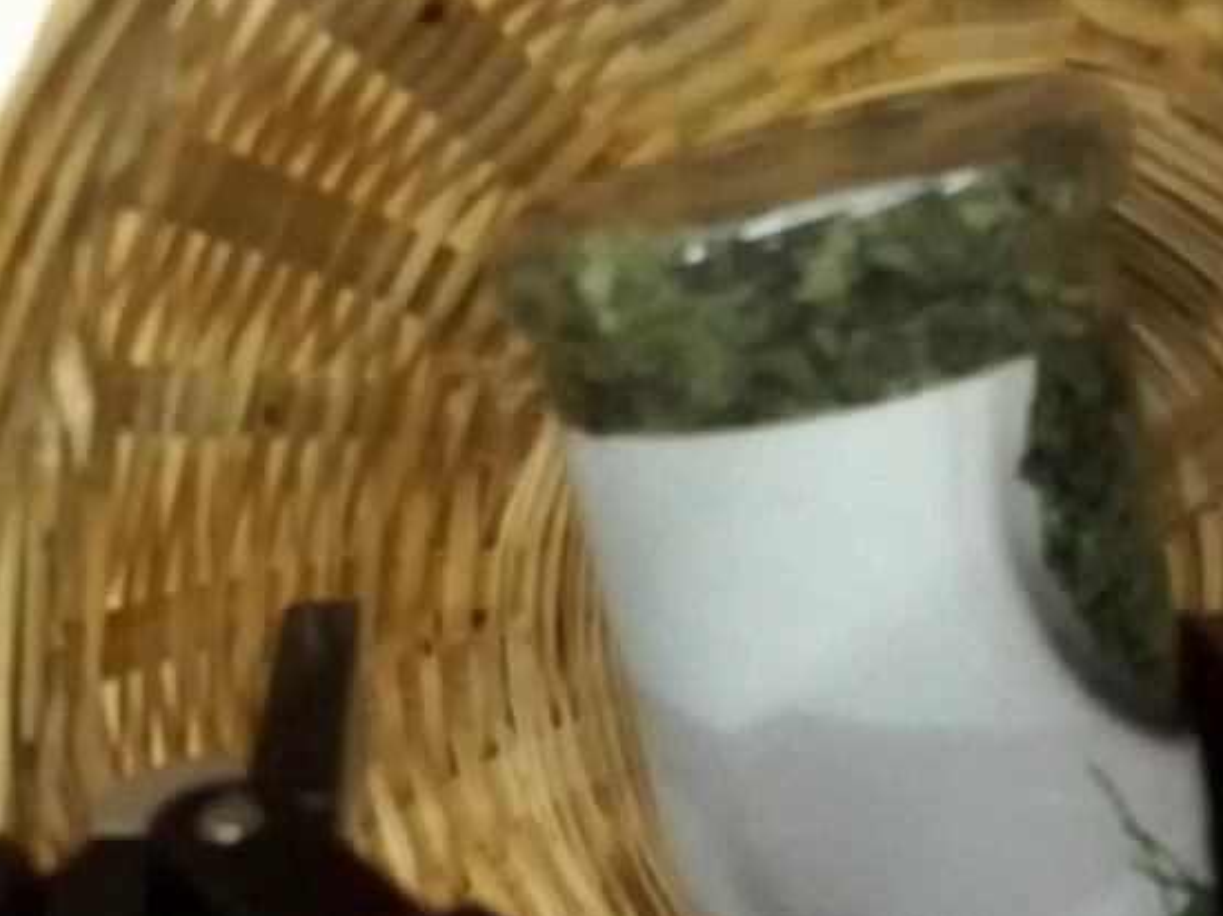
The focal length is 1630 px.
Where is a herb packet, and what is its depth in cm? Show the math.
Location: (861, 570)
Opposite edges: (611, 648), (1165, 570)
Size in pixels = sqrt((1165 - 611)^2 + (648 - 570)^2) = 559 px
Real size: about 4.6 cm
Distance from the camera = focal length * real size / size in pixels = 1630 * 4.6 / 559 = 13.4 cm
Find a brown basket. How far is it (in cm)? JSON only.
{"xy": [283, 261], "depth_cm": 14.2}
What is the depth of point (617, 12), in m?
0.145
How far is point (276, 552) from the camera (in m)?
0.158
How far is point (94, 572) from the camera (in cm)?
14.1
